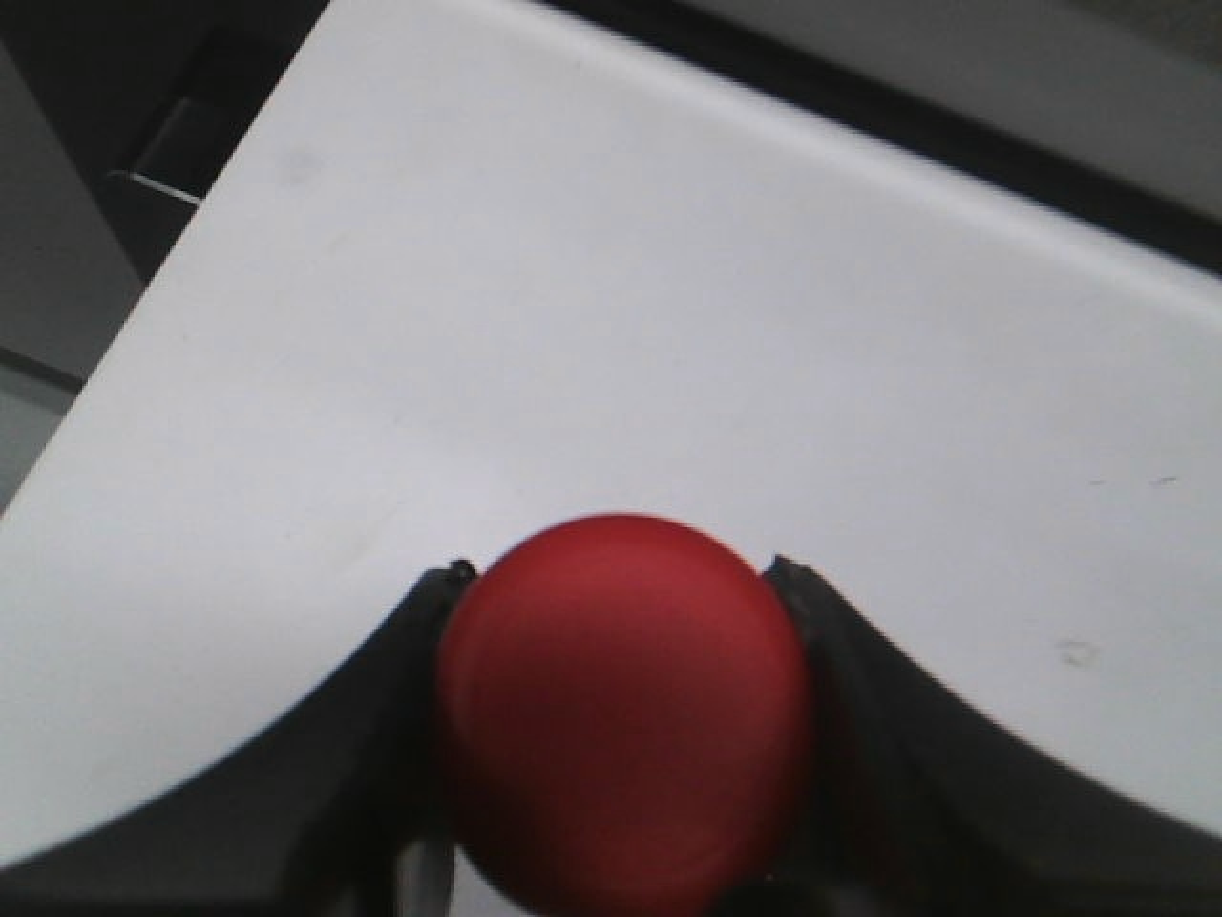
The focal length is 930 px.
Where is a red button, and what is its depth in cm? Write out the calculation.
Position in the image: (625, 686)
Opposite edges: (440, 716), (810, 716)
Size in the image = 810 − 440 = 370 px
True size ≈ 3.7 cm
Depth = focal length × true size / size in the image = 930 × 3.7 / 370 = 9.3 cm
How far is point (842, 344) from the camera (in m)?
0.234
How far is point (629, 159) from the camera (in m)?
0.243
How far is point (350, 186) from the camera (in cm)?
22.7
